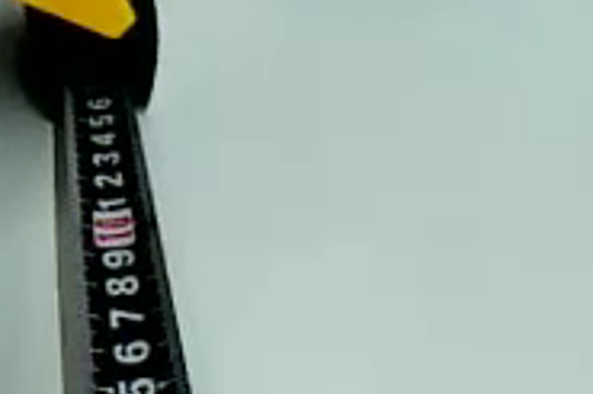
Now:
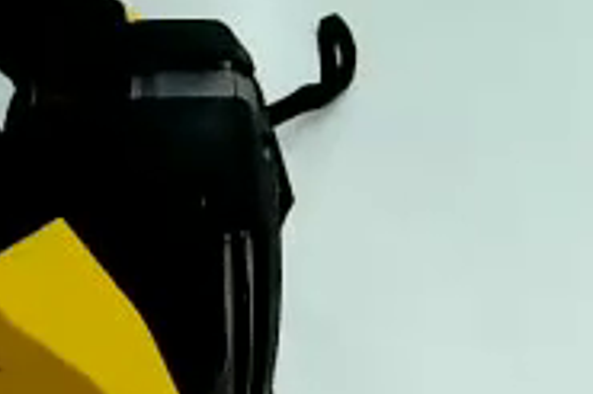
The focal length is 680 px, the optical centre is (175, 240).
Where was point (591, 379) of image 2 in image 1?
[379, 60]
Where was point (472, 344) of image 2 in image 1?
[293, 41]
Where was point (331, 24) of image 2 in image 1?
out of view
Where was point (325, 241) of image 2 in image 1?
out of view
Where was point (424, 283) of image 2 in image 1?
[262, 15]
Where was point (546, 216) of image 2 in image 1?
out of view
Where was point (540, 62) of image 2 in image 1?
out of view
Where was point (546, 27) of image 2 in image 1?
out of view
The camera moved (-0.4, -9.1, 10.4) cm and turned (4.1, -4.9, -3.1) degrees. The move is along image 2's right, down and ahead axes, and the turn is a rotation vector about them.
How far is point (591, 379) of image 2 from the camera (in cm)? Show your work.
Same point in image 1: (379, 60)
Lens distortion: too large to triangulate
Depth: about 16.3 cm
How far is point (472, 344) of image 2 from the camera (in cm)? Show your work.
Same point in image 1: (293, 41)
Lens distortion: too large to triangulate
Depth: about 17.5 cm
